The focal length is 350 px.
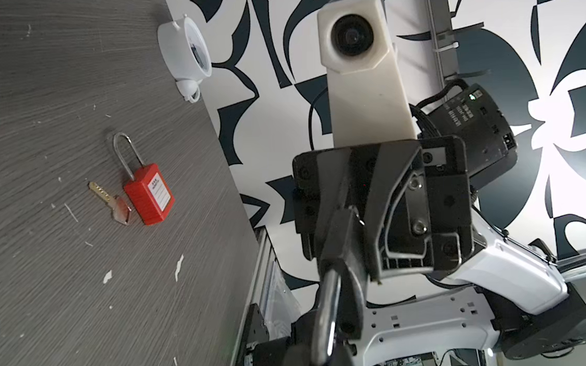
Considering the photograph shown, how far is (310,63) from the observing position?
658 millimetres

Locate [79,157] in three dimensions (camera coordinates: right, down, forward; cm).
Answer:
(-17.4, -2.0, 29.9)

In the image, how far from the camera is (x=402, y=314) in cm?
46.6

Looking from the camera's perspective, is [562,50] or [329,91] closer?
[329,91]

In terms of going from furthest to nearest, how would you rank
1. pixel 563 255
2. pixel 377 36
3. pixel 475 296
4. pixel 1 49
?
1. pixel 563 255
2. pixel 475 296
3. pixel 1 49
4. pixel 377 36

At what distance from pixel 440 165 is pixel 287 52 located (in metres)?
0.52

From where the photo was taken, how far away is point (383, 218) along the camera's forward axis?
13.5cm

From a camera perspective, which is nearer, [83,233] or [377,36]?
[377,36]

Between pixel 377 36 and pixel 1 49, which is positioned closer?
pixel 377 36

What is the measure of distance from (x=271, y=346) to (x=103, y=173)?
307 mm

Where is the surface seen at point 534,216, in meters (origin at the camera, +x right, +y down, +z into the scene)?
(0.532, 0.069, 0.741)

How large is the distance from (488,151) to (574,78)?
59.3cm

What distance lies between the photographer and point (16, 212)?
0.23 metres

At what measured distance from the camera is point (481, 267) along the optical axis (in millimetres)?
345

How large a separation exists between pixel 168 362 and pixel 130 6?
0.39 meters

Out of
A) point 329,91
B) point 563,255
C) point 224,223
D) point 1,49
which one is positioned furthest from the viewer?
point 563,255

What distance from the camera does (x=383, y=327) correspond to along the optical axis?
17.97 inches

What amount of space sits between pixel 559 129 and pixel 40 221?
0.83 metres

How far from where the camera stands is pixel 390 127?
19.8cm

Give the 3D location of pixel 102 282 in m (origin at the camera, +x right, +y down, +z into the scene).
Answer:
(-0.150, 0.073, 0.291)

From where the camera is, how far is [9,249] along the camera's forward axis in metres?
0.23

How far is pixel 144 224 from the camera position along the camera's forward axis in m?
0.37

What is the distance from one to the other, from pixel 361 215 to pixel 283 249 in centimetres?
66.0
